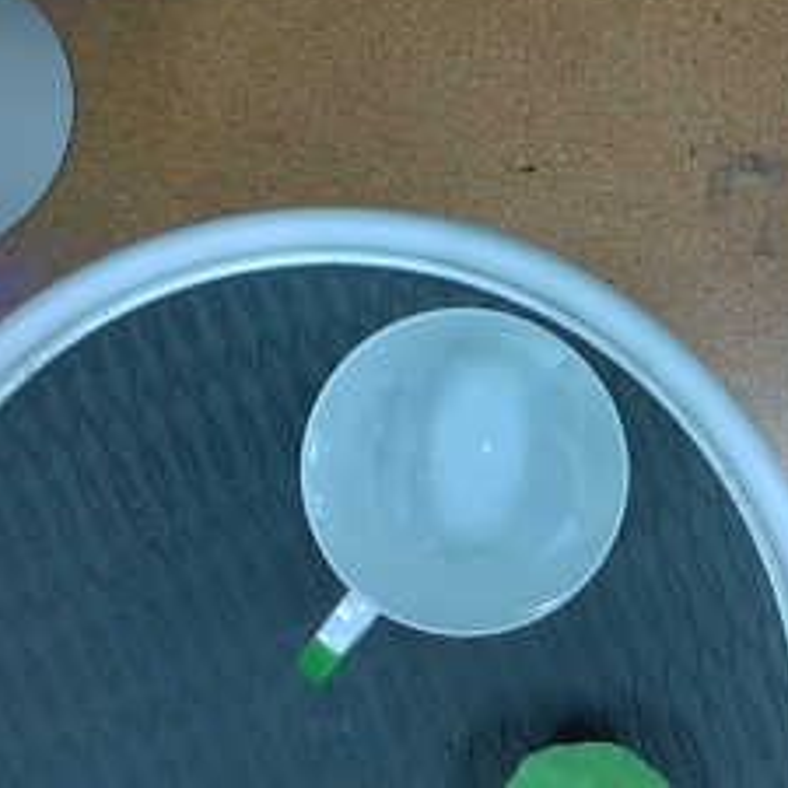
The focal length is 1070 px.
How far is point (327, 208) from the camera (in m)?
0.312
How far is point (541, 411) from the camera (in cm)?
30.0
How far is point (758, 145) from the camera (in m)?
0.496
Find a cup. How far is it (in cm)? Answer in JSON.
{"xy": [467, 457], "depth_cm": 30.7}
